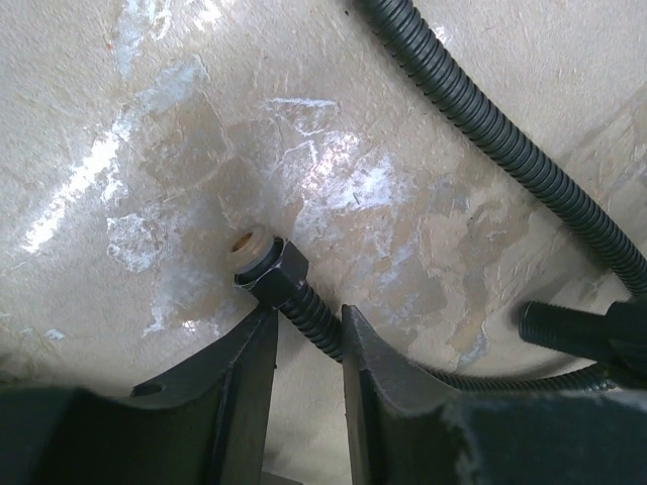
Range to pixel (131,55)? Looks like 10.8cm.
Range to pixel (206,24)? Looks like 11.0cm.
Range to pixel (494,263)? Looks like 17.2cm.
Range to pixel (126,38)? Looks like 10.6cm.
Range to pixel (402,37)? Looks like 11.6cm.
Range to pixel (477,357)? Looks like 19.3cm.
